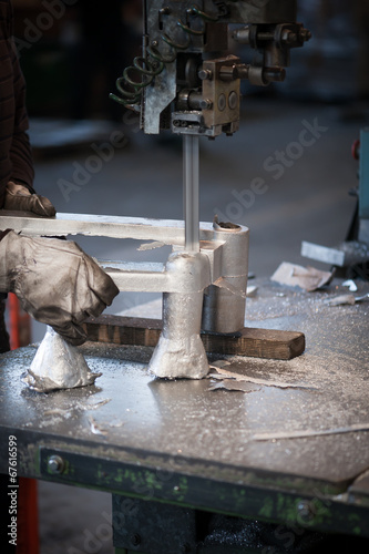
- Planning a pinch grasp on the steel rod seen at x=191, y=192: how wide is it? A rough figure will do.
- 2 centimetres
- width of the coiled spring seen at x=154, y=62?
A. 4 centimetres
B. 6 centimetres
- A. 4 centimetres
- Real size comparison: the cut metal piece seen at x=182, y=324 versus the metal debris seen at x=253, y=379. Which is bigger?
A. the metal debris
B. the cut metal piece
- B. the cut metal piece
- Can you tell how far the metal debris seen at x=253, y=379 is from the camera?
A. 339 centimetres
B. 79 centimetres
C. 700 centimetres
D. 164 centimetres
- D. 164 centimetres
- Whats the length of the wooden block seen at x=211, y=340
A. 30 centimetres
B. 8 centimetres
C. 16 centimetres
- A. 30 centimetres
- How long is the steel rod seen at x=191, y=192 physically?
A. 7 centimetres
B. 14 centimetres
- B. 14 centimetres
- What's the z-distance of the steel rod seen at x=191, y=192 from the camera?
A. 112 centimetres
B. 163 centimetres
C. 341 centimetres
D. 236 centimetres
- B. 163 centimetres
